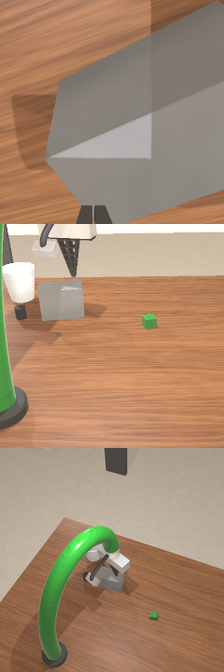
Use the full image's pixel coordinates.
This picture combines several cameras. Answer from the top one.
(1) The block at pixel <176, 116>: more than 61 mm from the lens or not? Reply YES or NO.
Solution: YES.
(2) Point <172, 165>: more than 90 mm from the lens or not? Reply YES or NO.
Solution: YES.
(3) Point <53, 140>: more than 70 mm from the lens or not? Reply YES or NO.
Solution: YES.
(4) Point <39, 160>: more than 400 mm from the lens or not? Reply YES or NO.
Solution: NO.
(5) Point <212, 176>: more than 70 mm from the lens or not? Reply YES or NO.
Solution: YES.
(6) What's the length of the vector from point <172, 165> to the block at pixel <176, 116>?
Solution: 1.0 in.
